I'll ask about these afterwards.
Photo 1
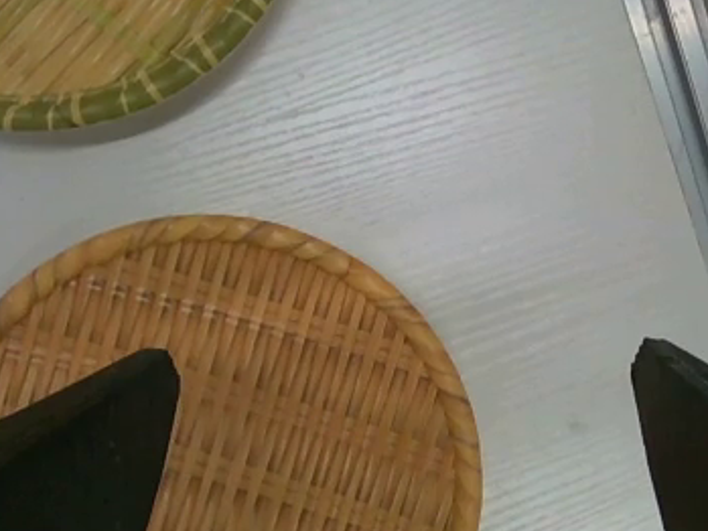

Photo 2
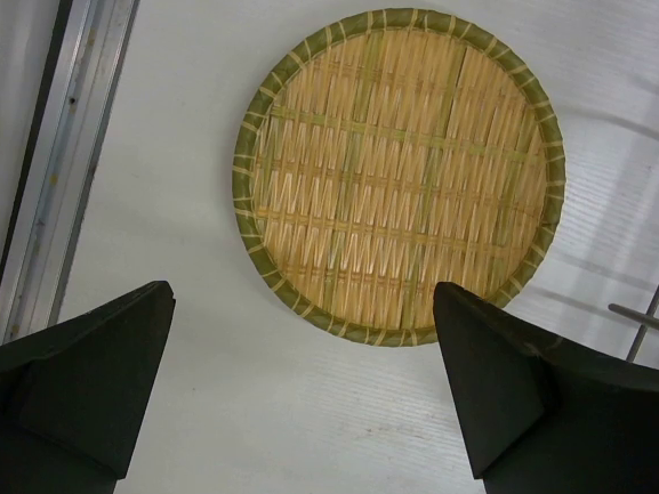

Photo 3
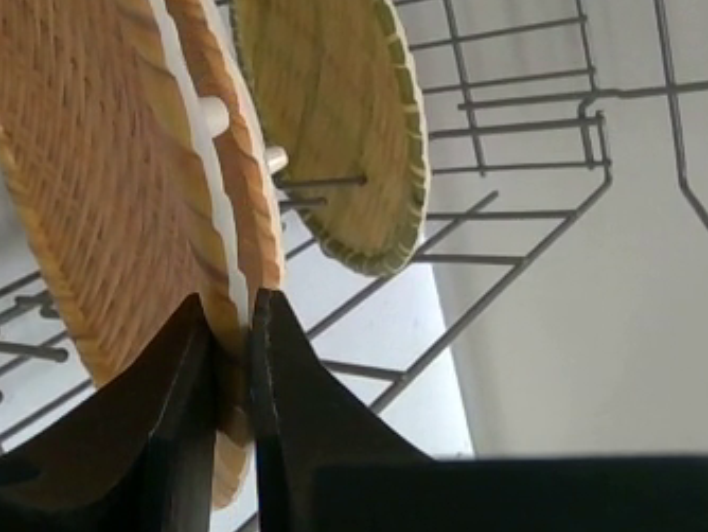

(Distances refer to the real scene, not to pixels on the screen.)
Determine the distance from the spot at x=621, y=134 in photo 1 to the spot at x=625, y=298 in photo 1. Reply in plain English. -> A string stretched from the spot at x=621, y=134 in photo 1 to the spot at x=625, y=298 in photo 1 would measure 2.4 inches.
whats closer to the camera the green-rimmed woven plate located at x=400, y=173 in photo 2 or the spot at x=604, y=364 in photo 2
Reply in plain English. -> Looking at the green-rimmed woven plate located at x=400, y=173 in photo 2 and the spot at x=604, y=364 in photo 2, what sits nearer the lens is the spot at x=604, y=364 in photo 2.
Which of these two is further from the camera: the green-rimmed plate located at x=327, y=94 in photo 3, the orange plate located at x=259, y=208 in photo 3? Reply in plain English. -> Out of the green-rimmed plate located at x=327, y=94 in photo 3 and the orange plate located at x=259, y=208 in photo 3, the one further from the camera is the green-rimmed plate.
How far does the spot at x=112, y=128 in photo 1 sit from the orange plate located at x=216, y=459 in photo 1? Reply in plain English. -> Taking depth into account, the orange plate located at x=216, y=459 in photo 1 and the spot at x=112, y=128 in photo 1 are 4.6 inches apart.
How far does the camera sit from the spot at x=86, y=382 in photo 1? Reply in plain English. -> The spot at x=86, y=382 in photo 1 has a depth from the camera of 5.0 inches.
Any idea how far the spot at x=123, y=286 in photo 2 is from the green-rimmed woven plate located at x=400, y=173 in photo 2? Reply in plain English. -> The direct distance between the spot at x=123, y=286 in photo 2 and the green-rimmed woven plate located at x=400, y=173 in photo 2 works out to 6.7 inches.
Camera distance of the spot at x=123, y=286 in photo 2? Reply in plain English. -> The spot at x=123, y=286 in photo 2 is at a depth of 10.1 inches.
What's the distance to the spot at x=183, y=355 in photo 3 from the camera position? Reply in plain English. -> In camera coordinates, the spot at x=183, y=355 in photo 3 has a depth of 4.3 inches.
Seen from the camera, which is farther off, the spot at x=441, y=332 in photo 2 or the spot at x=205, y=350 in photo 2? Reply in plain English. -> Between the spot at x=441, y=332 in photo 2 and the spot at x=205, y=350 in photo 2, the more distant from the lens is the spot at x=205, y=350 in photo 2.
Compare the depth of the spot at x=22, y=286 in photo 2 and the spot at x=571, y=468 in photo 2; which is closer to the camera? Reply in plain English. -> Comparing the spot at x=22, y=286 in photo 2 with the spot at x=571, y=468 in photo 2, the nearer to the camera is the spot at x=571, y=468 in photo 2.
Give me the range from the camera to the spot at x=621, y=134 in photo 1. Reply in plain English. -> From where the picture was taken, the spot at x=621, y=134 in photo 1 is about 11.1 inches away.
